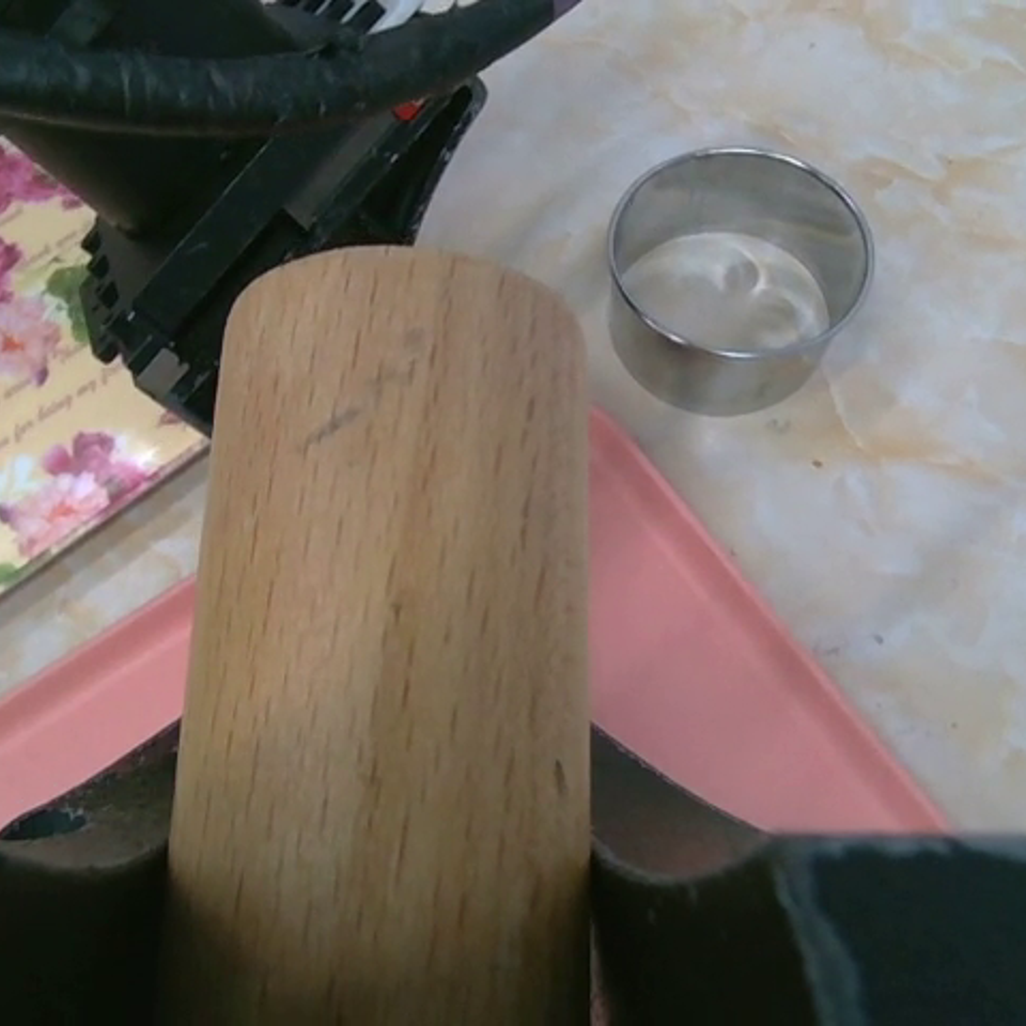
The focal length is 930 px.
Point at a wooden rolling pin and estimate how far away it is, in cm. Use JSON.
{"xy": [375, 907], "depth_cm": 6.3}
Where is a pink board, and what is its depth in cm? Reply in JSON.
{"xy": [721, 704], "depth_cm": 24.2}
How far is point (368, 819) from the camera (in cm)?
6.5
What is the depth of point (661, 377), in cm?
26.6
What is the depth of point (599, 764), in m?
0.097
